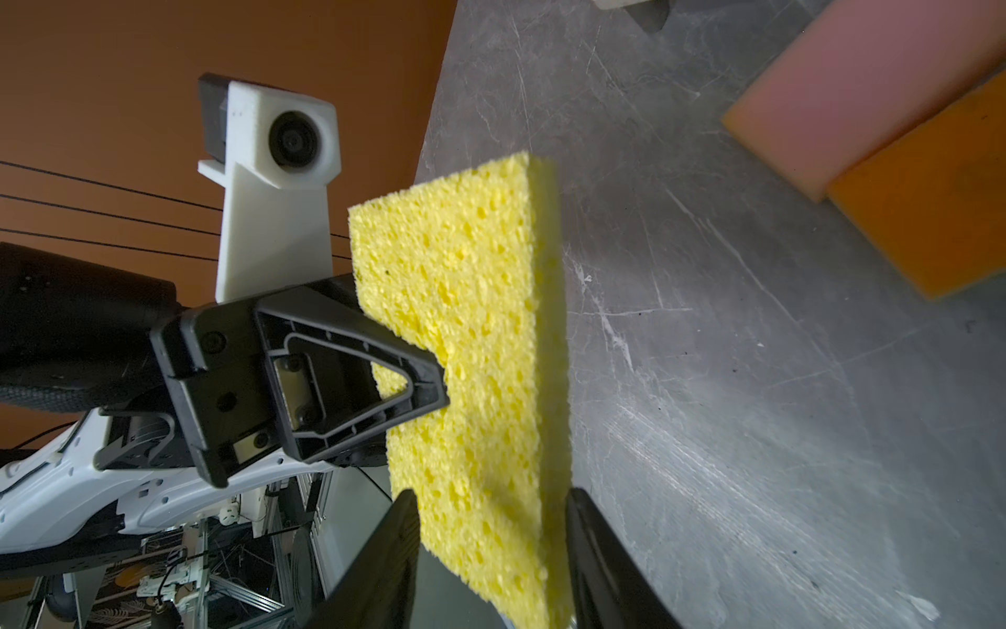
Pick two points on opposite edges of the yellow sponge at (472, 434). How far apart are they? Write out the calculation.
Physical span ≈ 12.0 cm
Edges: (450, 176), (486, 599)
Span in pixels = √((486 - 450)² + (599 - 176)²) = 425 px
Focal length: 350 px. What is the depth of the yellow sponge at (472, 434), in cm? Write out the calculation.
Depth = focal length · physical span / span in pixels = 350 · 12.0 / 425 = 9.9 cm
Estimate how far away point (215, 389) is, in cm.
13.3
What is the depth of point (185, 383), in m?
0.126
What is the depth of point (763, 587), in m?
0.211
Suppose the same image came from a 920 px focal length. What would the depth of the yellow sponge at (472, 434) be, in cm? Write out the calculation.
Depth = focal length · physical span / span in pixels = 920 · 12.0 / 425 = 26.0 cm
